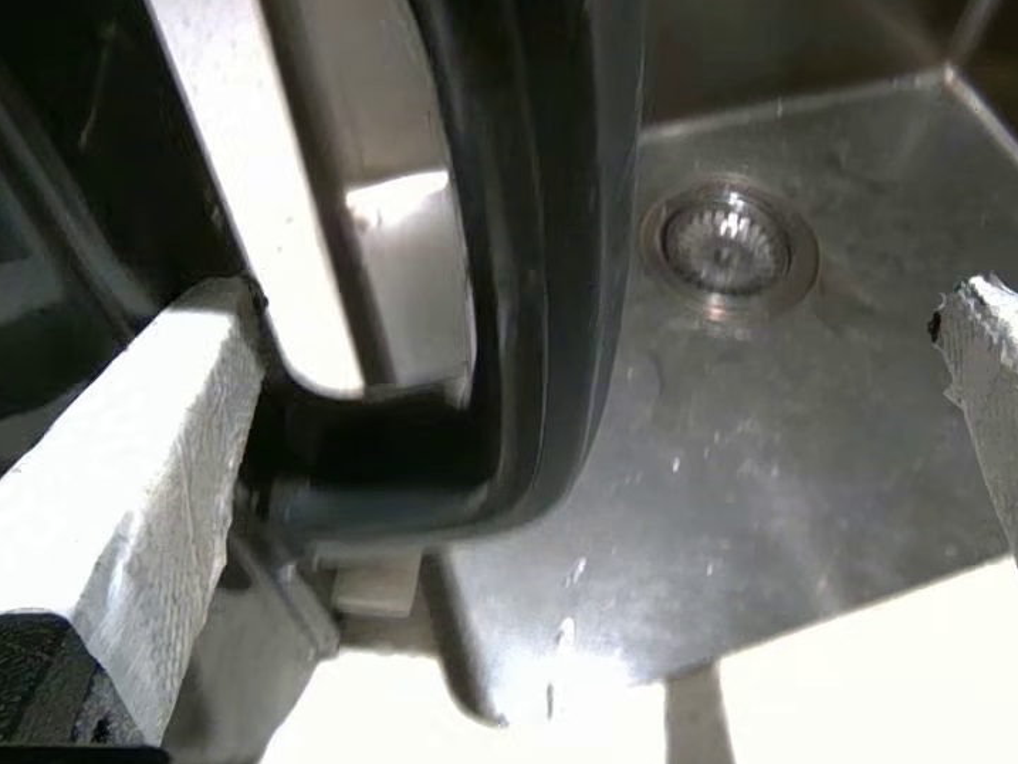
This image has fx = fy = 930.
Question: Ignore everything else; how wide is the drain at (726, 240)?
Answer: 4.4 inches

